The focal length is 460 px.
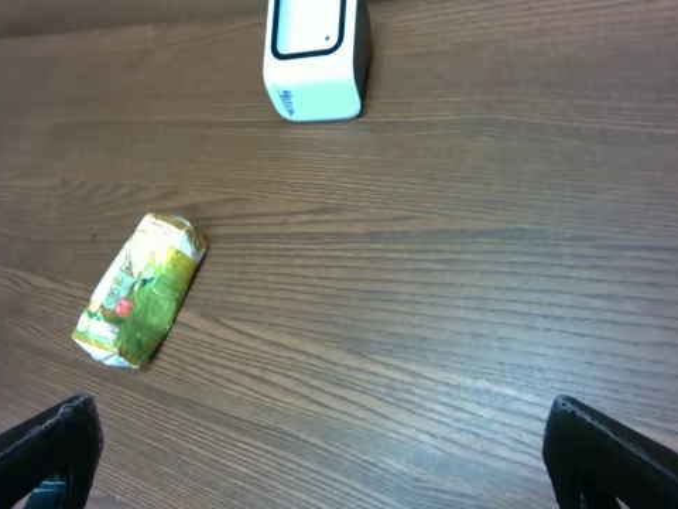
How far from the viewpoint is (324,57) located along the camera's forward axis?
1.324 ft

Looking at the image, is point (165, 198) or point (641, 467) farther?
point (165, 198)

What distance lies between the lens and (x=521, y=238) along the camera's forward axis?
35.3 cm

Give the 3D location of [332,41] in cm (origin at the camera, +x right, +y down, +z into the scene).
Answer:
(-0.6, -18.8, 40.3)

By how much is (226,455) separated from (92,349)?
0.461ft

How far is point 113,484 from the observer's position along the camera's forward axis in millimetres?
373

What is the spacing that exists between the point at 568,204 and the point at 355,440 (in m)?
0.24

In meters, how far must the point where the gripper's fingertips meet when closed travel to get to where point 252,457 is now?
0.29

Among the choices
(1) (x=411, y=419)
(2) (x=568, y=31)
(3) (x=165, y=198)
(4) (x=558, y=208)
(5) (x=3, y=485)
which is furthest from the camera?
(3) (x=165, y=198)

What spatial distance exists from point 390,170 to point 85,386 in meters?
0.35

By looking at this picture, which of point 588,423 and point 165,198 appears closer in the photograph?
point 588,423

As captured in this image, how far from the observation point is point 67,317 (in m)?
0.46

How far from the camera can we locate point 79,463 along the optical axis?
3.36 inches

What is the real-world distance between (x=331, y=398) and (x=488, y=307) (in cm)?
13.5

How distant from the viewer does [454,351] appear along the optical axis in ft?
1.10

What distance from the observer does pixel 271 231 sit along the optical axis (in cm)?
42.5

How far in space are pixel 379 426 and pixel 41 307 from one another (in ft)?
1.26

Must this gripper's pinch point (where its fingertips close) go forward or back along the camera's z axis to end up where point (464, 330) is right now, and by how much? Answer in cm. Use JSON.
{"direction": "forward", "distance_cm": 24.4}

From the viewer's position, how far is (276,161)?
457mm

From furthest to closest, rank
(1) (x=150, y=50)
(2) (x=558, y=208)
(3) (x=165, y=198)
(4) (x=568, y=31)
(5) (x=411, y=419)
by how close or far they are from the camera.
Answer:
(1) (x=150, y=50)
(3) (x=165, y=198)
(4) (x=568, y=31)
(2) (x=558, y=208)
(5) (x=411, y=419)

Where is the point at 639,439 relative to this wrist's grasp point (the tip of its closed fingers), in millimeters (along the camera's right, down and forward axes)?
(52, -5, -20)

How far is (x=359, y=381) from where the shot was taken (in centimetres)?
34.7

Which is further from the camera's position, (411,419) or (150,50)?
(150,50)

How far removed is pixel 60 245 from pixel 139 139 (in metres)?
0.15

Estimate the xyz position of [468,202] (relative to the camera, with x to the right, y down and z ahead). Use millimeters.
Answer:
(105, -42, 378)

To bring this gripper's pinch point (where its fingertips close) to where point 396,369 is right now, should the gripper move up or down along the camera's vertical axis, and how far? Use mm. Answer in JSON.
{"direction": "down", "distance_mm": 51}

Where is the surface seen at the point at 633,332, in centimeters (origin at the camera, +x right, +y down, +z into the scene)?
(19.3, 5.1, 30.6)
